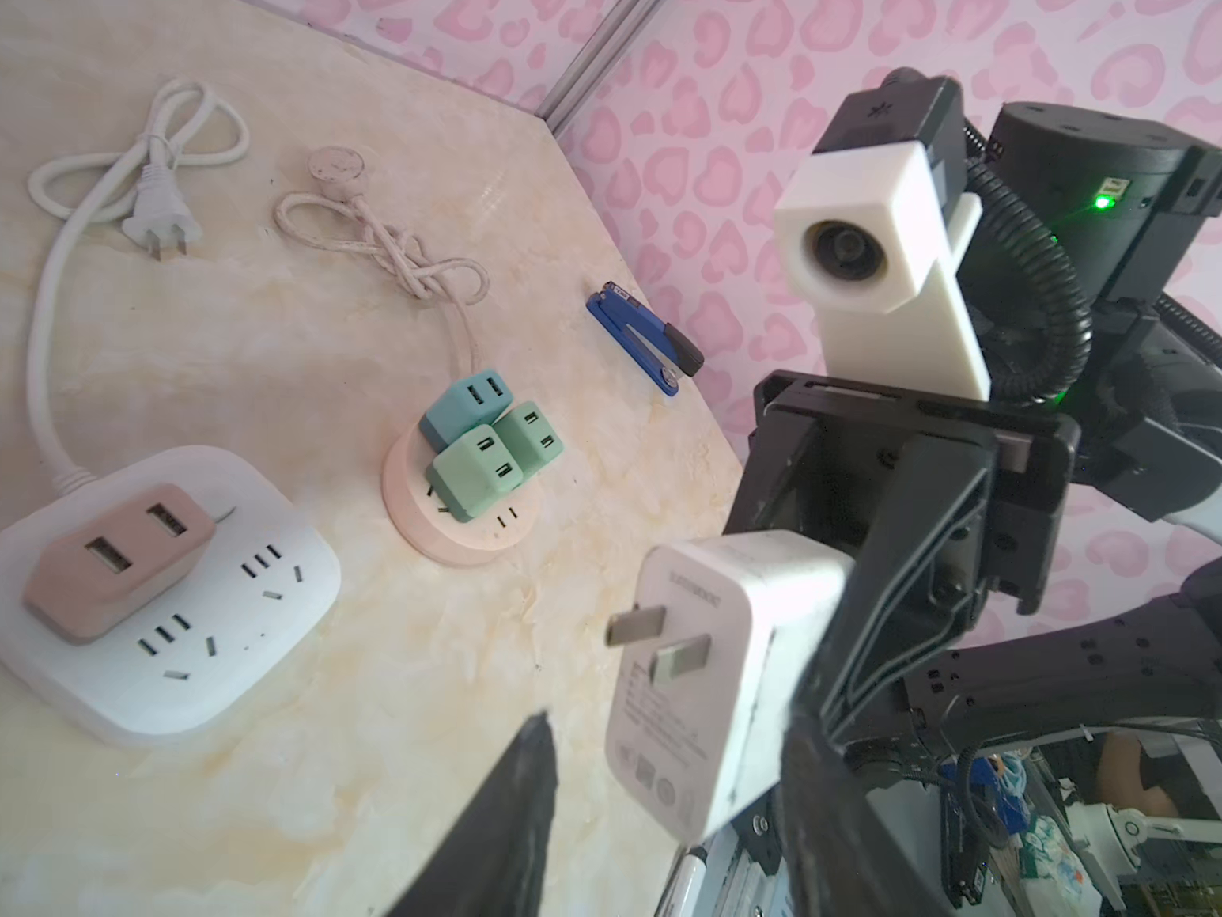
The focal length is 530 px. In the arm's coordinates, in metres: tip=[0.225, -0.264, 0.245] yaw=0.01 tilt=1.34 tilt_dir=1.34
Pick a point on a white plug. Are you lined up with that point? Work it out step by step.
White plug: at (719, 634)
Going straight down, the gripper lands at: (226, 891)
Error right in the picture ≈ 0.007 m
Error up in the picture ≈ 0.018 m
Picture right, in the arm's axes = (cos(yaw), sin(yaw)) = (cos(0.01), sin(0.01)) = (1.000, 0.010)
Picture up, in the arm's axes = (-sin(yaw), cos(yaw)) = (-0.010, 1.000)
Move = error right × picture right + error up × picture up = 0.007 × (1.000, 0.010) + 0.018 × (-0.010, 1.000) = (0.007, 0.018) m
Target = tip + move = (0.225, -0.264) + (0.007, 0.018) = (0.232, -0.246) m
Distance to move = √(0.007² + 0.018²) = 0.019 m
Lined up (within 0.02 m)? 0.019 < 0.02, so yes
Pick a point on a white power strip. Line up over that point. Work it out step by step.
White power strip: at (149, 681)
Going straight down, the gripper lands at: (226, 891)
Error right in the picture ≈ -0.060 m
Error up in the picture ≈ 0.052 m
Picture right, in the arm's axes = (cos(yaw), sin(yaw)) = (cos(0.01), sin(0.01)) = (1.000, 0.010)
Picture up, in the arm's axes = (-sin(yaw), cos(yaw)) = (-0.010, 1.000)
Move = error right × picture right + error up × picture up = -0.060 × (1.000, 0.010) + 0.052 × (-0.010, 1.000) = (-0.061, 0.051) m
Target = tip + move = (0.225, -0.264) + (-0.061, 0.051) = (0.164, -0.213) m
Distance to move = √((-0.061)² + 0.051²) = 0.080 m
Lined up before moving (within 0.02 m)? 0.080 ≥ 0.02, so no
